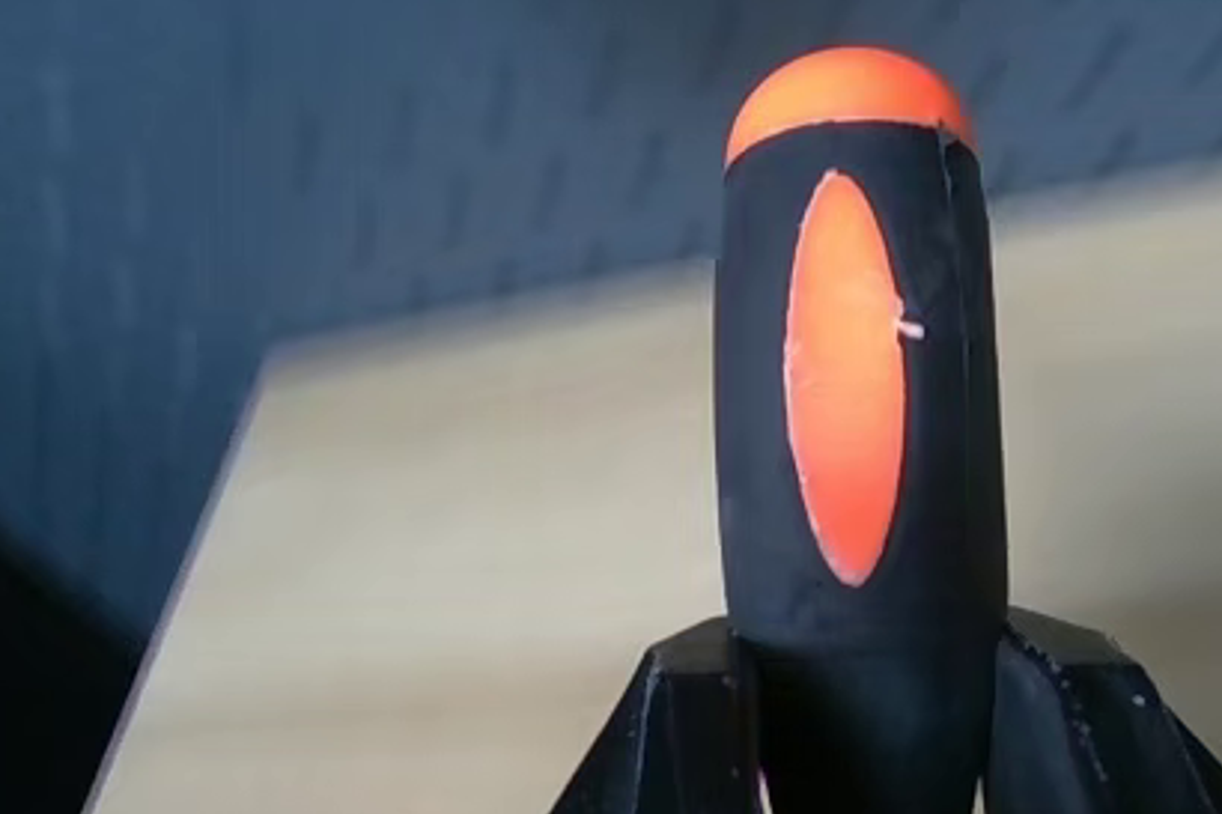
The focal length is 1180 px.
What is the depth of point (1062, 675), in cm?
8.3
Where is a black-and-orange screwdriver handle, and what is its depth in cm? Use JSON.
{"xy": [859, 395], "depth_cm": 8.8}
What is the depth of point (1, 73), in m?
0.263
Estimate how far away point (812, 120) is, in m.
0.091
